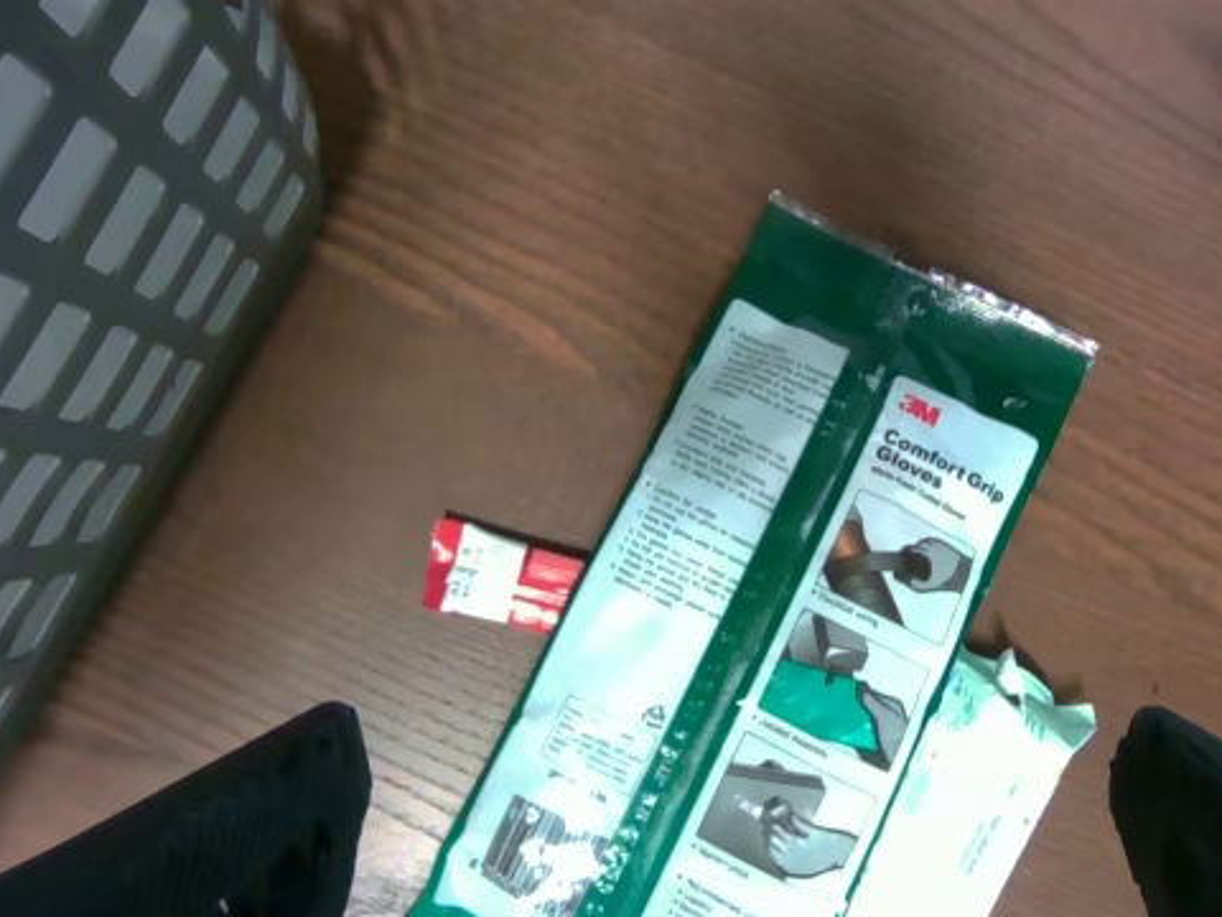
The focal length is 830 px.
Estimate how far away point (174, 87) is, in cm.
18.5
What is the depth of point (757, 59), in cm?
34.6
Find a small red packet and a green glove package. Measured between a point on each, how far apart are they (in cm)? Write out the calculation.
Small red packet: at (505, 576), depth ≈ 30.4 cm
Green glove package: at (691, 780), depth ≈ 28.4 cm
Difference across the image ≈ 9.7 cm
Depth difference = 30.4 − 28.4 = 2.0 cm
Distance = √(difference across the image² + depth difference²) = √(9.7² + 2.0²) = 9.9 cm
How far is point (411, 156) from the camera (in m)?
0.323
